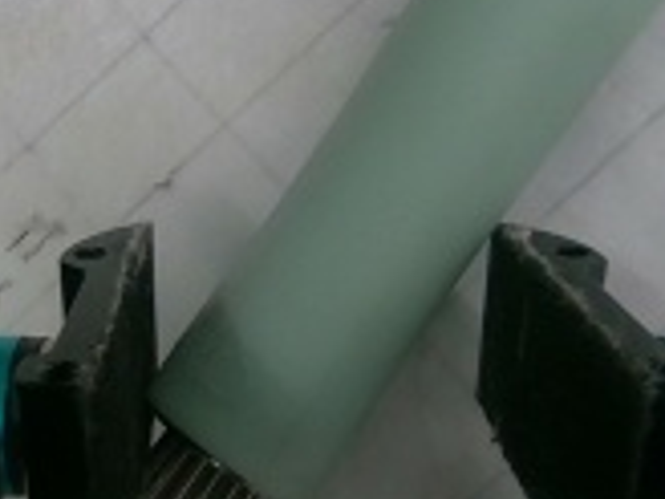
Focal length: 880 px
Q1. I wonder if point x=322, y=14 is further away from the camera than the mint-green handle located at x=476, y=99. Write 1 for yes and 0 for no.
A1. 1

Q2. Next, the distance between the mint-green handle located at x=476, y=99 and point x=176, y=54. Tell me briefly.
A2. 5.1cm or so.

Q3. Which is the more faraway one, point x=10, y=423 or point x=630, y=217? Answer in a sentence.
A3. Point x=630, y=217 is further.

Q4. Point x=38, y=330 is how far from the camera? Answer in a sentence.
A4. It's about 12.2cm away.

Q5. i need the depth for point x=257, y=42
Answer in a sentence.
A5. Point x=257, y=42 sits about 12.5cm away.

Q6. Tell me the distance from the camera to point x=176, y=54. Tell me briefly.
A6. 12.7cm, roughly.

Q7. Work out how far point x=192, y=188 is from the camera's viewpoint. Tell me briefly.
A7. Looks like 12.2cm.

